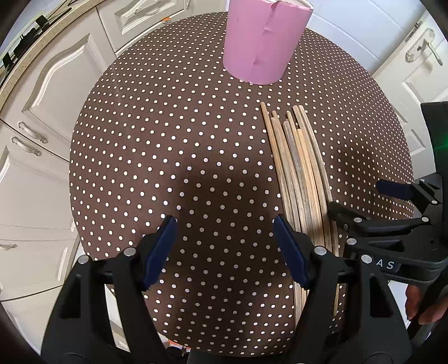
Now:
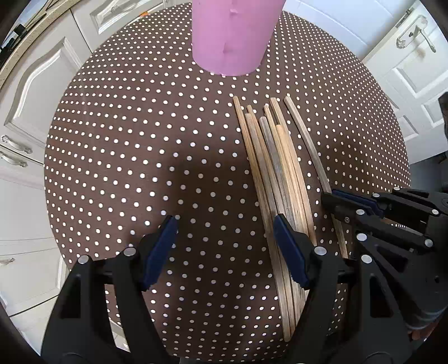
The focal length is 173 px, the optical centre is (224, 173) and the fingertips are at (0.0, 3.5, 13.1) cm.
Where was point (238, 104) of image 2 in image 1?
[264, 108]
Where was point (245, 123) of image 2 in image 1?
[271, 125]
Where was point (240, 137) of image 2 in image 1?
[266, 137]
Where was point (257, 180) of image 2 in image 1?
[280, 174]
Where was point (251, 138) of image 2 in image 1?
[275, 138]
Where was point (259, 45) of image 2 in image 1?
[284, 58]
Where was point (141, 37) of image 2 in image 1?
[173, 41]
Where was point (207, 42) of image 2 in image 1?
[240, 53]
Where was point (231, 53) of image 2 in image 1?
[261, 65]
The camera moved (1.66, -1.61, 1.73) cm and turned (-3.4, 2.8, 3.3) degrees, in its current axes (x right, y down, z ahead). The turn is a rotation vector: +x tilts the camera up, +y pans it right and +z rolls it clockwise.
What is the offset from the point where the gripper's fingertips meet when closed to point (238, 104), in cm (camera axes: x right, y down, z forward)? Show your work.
In image 1: (264, 108)
Lens distortion: too large to triangulate
Depth: about 14.3 cm
Right of the camera: about 1.2 cm
Down from the camera: about -6.1 cm
Offset = (right, down, depth) - fingertips = (1.2, -6.1, 14.3) - (0.0, 3.5, 13.1) = (1.2, -9.6, 1.2) cm
Between the fingers? no
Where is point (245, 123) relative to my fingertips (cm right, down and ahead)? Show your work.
In image 1: (271, 125)
Lens distortion: small
Corrected for the turn = (271, 125) rotated by (3.4, -2.8, -3.3) degrees = (260, 112)
Disparity in x = 260 - 245 = 15 px
Pixels from centre = 260 - 224 = 36 px
Depth = (focal length * move right - pixels from centre * move ahead) / disparity = (173 * 1.66 - 36 * 1.73) / 15 = (287.18 - 62.28) / 15 = 224.9 / 15 = 15.0 cm
Right of the camera: about 1.9 cm
Down from the camera: about -4.6 cm
Offset = (right, down, depth) - fingertips = (1.9, -4.6, 15.0) - (0.0, 3.5, 13.1) = (1.9, -8.1, 1.9) cm
Between the fingers? no
